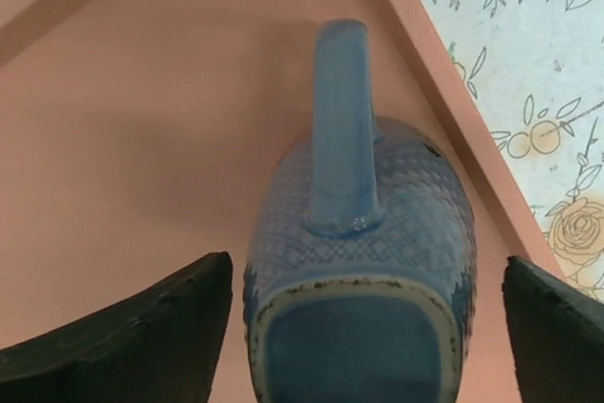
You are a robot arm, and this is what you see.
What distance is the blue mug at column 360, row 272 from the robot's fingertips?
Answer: Estimated at 47 mm.
